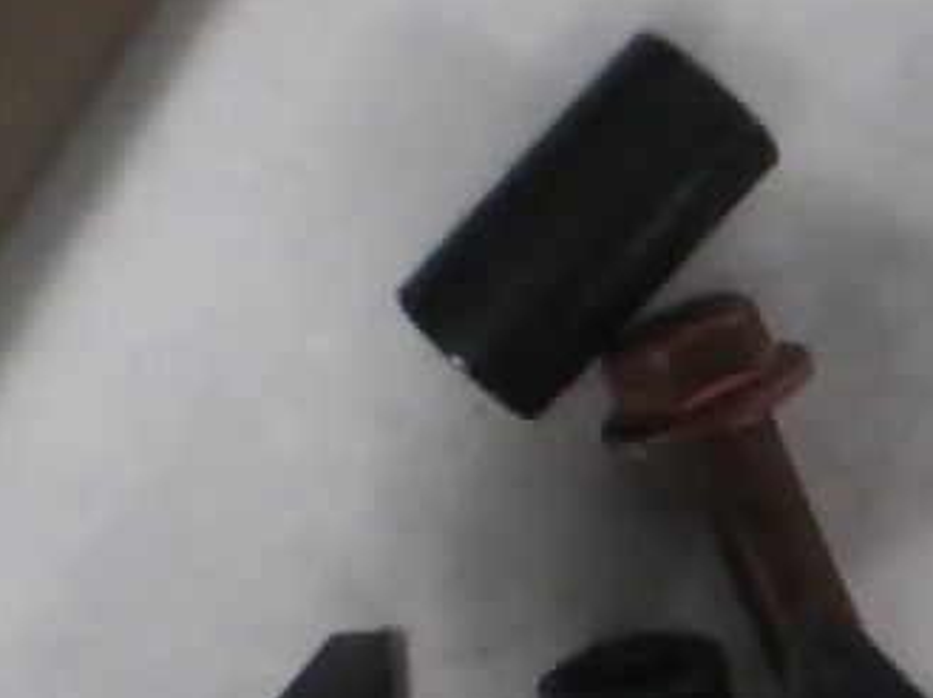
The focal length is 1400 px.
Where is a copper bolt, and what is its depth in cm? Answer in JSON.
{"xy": [701, 375], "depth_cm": 12.7}
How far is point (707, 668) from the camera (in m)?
0.132
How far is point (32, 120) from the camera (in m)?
0.128
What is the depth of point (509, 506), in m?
0.139
